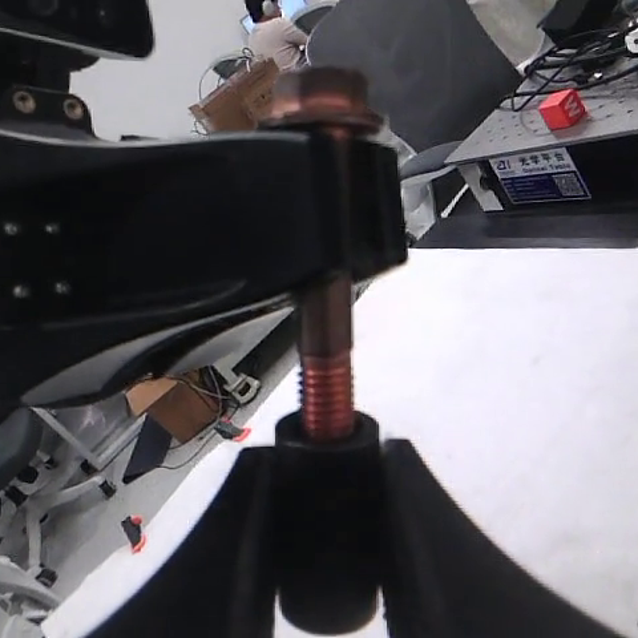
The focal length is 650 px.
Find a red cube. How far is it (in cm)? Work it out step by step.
Position in the image: (562, 105)
Edges: (554, 93), (571, 127)
Size in pixels = sqrt((571 - 554)^2 + (127 - 93)^2) = 38 px
Real size: about 3.9 cm
Depth = focal length * real size / size in pixels = 650 * 3.9 / 38 = 66.7 cm
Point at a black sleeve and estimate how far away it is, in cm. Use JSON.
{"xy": [324, 525], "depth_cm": 10.0}
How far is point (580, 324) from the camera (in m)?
0.524
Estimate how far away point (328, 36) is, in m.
1.399
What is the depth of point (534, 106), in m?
0.771
